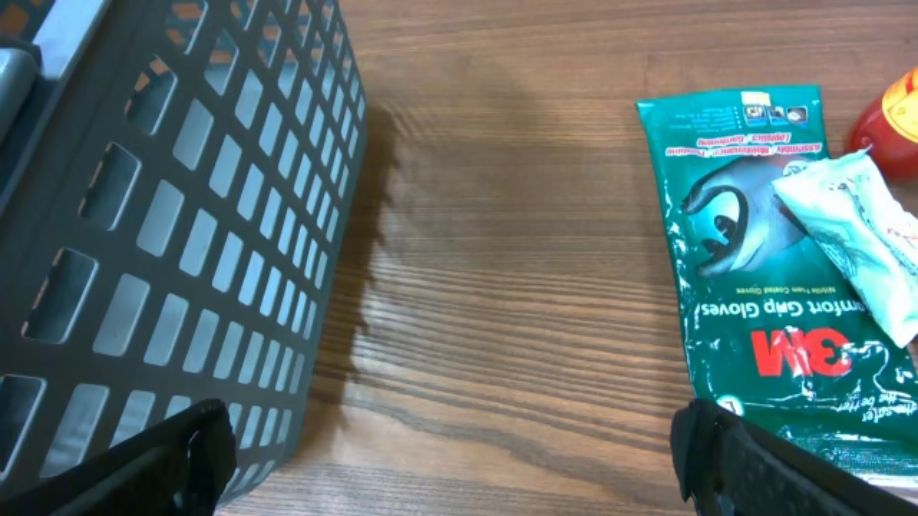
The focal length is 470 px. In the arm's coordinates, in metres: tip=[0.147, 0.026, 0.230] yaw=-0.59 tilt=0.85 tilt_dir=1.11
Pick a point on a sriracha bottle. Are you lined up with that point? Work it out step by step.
Sriracha bottle: at (884, 129)
Going straight down, the gripper lands at: (509, 441)
Gap right in the image ≈ 0.270 m
Gap up in the image ≈ 0.204 m
Image right, in the arm's axes = (cos(yaw), sin(yaw)) = (cos(-0.59), sin(-0.59)) = (0.831, -0.556)
Image up, in the arm's axes = (-sin(yaw), cos(yaw)) = (0.556, 0.831)
Move = gap right × image right + gap up × image up = 0.270 × (0.831, -0.556) + 0.204 × (0.556, 0.831) = (0.338, 0.019) m
Goal = tip + move = (0.147, 0.026) + (0.338, 0.019) = (0.485, 0.045) m
Distance to move = √(0.338² + 0.019²) = 0.339 m
Lined up (within 0.02 m)? 0.339 ≥ 0.02, so no
